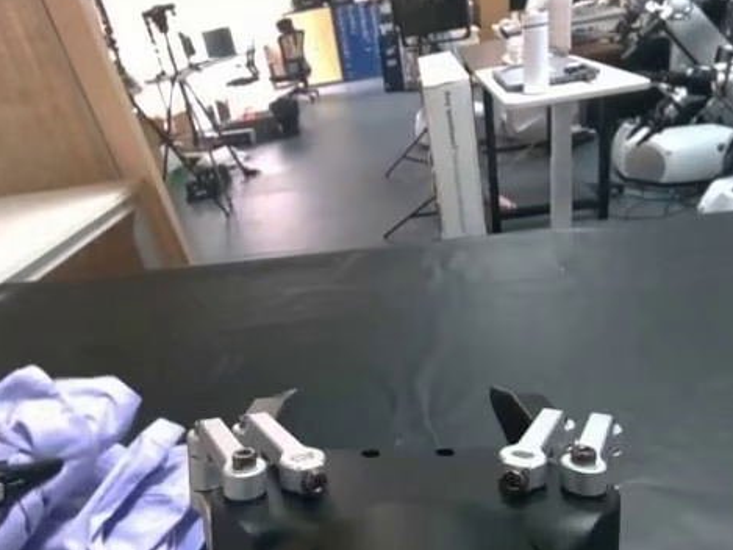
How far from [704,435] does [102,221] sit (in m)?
1.222

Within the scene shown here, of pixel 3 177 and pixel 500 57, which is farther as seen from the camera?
pixel 500 57

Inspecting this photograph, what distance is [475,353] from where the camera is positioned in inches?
18.82

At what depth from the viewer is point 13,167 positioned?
5.232ft

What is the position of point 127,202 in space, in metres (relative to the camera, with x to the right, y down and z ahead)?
(-0.601, -0.182, 1.293)

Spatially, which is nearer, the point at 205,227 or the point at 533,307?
the point at 533,307

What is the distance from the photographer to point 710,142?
2.407 m

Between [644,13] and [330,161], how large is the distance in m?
2.364

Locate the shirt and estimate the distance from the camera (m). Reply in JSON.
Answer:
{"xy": [57, 435], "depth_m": 0.308}

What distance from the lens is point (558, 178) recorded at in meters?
1.504

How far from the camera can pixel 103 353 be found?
59.7cm

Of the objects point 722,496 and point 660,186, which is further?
point 660,186

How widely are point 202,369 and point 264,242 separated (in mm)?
2496

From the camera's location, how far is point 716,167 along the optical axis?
2434 mm

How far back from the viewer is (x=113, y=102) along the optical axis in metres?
1.380

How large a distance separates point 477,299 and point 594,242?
0.177 metres

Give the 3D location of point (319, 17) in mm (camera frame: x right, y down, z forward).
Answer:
(-505, -2769, 5539)

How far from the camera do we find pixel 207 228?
332.0cm
